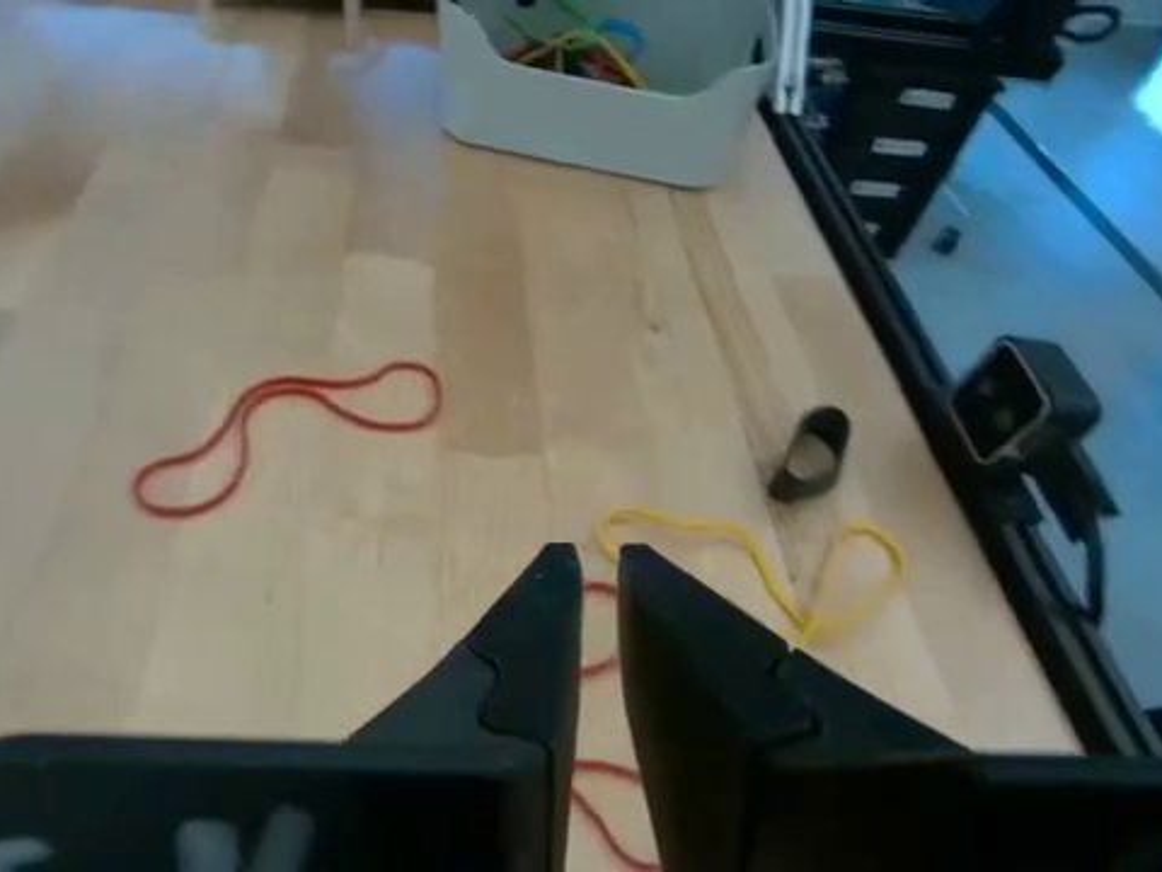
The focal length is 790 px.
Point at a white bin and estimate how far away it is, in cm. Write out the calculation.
Pixel: (657, 134)
Opposite edges: (444, 94), (763, 94)
Span in pixels = 763 - 444 = 319 px
Actual span ≈ 18.4 cm
Depth = focal length * actual span / span in pixels = 790 * 18.4 / 319 = 45.6 cm
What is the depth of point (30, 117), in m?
0.449
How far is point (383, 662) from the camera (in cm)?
26.8
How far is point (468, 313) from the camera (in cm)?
38.8
